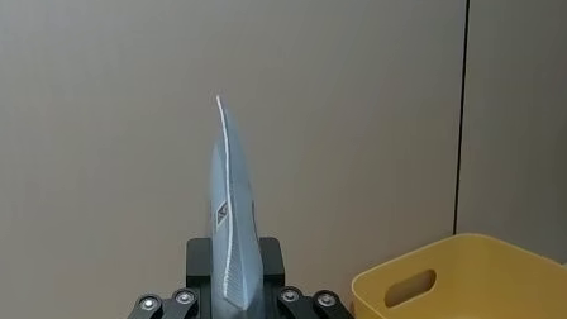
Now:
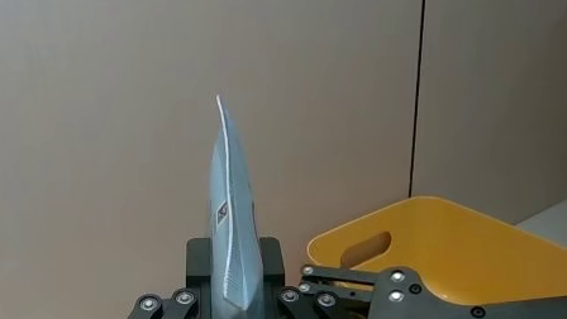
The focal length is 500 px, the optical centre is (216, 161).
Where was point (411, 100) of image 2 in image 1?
[454, 139]
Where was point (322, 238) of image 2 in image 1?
[366, 275]
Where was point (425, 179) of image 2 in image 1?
[469, 216]
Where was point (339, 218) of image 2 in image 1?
[383, 255]
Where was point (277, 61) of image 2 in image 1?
[323, 104]
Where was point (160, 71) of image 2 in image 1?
[212, 115]
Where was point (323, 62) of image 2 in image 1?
[366, 104]
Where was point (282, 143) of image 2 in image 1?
[327, 182]
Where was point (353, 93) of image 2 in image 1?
[396, 132]
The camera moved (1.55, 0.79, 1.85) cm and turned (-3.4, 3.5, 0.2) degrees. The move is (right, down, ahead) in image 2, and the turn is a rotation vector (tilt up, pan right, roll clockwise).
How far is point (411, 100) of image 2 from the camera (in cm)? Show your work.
Same point in image 1: (454, 139)
Lens distortion: small
Without the rotation = (454, 139) rotated by (3.4, -3.5, -0.2) degrees = (418, 109)
Disparity in y = 109 - 100 = 9 px, too small to triangulate
Estimated depth ≈ 54.2 cm
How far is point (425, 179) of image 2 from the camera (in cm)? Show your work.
Same point in image 1: (469, 216)
Lens distortion: small
Without the rotation = (469, 216) rotated by (3.4, -3.5, -0.2) degrees = (431, 184)
Disparity in x = 431 - 425 = 6 px, too small to triangulate
Estimated depth ≈ 59.6 cm
